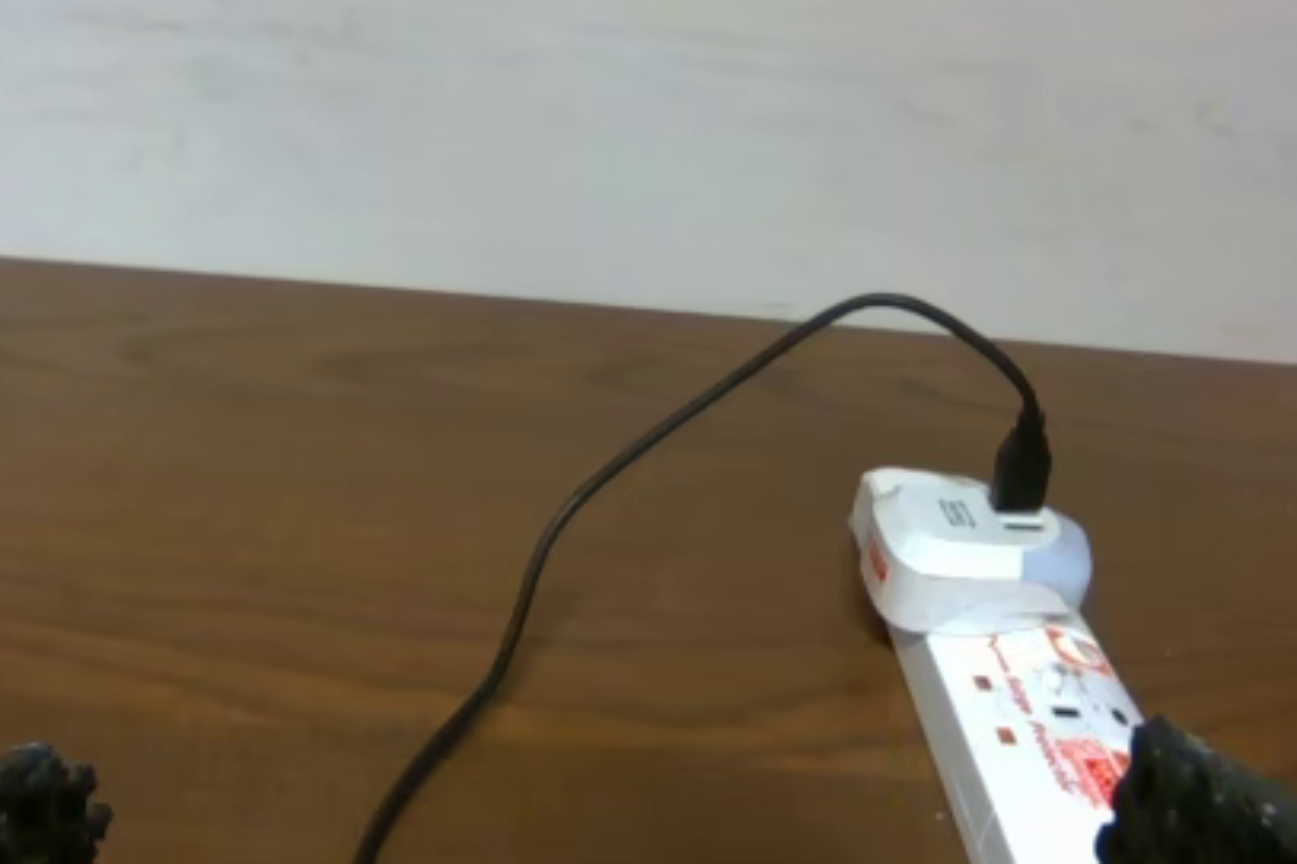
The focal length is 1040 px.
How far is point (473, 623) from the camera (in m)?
0.366
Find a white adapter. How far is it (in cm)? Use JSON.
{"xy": [976, 575], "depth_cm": 32.4}
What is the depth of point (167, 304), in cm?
57.7
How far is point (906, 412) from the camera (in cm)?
52.6
